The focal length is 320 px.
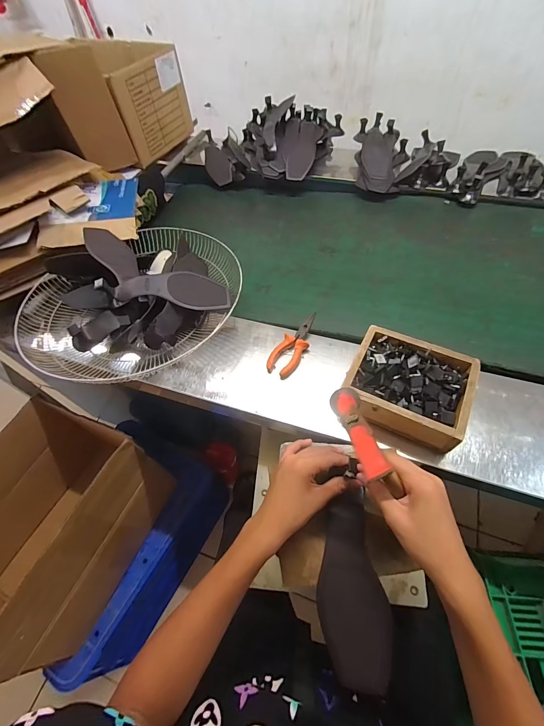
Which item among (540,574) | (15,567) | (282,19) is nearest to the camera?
(540,574)

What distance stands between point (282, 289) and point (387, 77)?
1420 mm

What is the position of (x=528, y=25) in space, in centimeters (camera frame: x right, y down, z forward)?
(96.5, -127.0, 119.9)

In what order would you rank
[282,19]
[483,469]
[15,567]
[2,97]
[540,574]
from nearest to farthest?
[483,469], [540,574], [2,97], [15,567], [282,19]

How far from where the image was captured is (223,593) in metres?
0.356

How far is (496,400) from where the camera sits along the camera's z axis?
1.728 feet

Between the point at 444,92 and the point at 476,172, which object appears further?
the point at 444,92

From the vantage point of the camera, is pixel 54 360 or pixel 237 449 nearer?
pixel 54 360

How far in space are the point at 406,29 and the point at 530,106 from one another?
0.618 meters

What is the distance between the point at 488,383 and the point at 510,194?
62.3cm

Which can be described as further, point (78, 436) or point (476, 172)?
point (78, 436)

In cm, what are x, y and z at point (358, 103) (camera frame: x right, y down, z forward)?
(42.3, -126.3, 154.7)

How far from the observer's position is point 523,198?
2.761 feet

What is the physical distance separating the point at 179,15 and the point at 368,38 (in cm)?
88.5

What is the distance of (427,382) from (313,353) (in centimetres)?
20.5

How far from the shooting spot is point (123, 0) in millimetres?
1519

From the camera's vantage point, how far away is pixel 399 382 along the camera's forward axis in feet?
1.653

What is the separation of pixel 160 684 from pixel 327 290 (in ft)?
2.248

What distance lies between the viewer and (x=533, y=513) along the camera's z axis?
1110mm

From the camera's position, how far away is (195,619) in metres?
0.346

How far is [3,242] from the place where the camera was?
0.671 meters

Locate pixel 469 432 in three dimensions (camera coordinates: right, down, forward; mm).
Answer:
(314, 110, 505)

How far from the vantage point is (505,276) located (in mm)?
681
